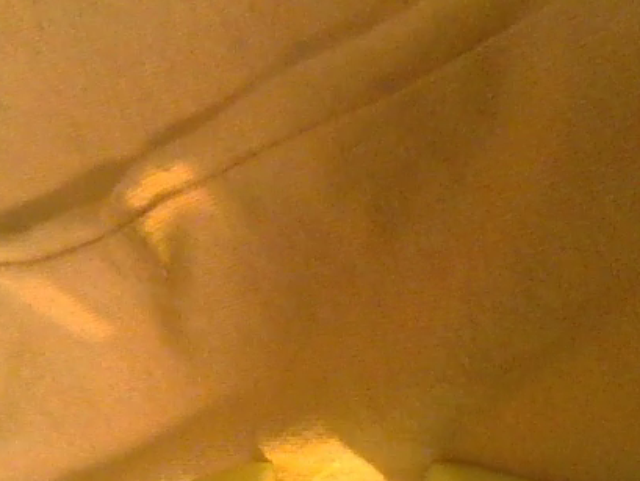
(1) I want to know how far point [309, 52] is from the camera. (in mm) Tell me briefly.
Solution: In camera coordinates, point [309, 52] has a depth of 74 millimeters.
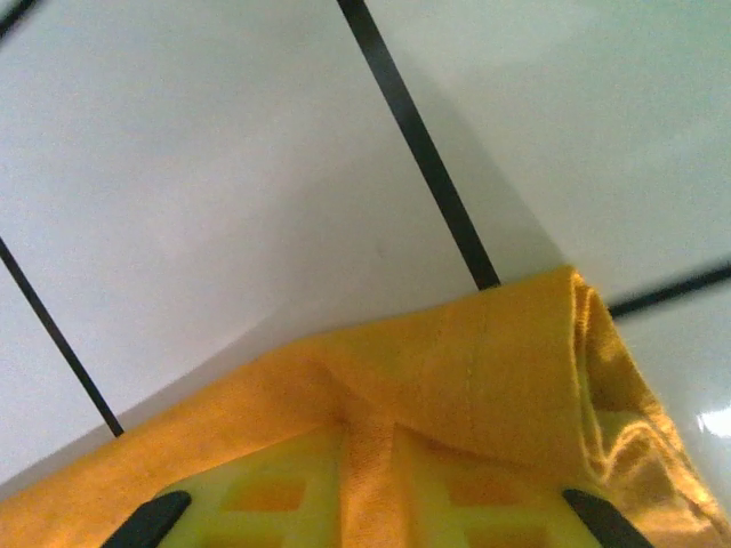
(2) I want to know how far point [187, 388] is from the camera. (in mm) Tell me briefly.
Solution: In camera coordinates, point [187, 388] has a depth of 105 millimeters.
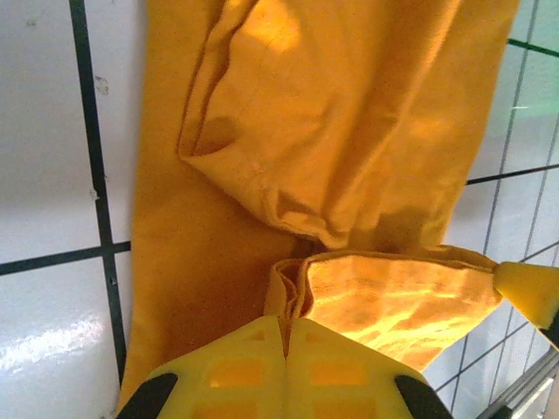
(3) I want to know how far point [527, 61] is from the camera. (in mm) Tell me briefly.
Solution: In camera coordinates, point [527, 61] has a depth of 264 millimeters.
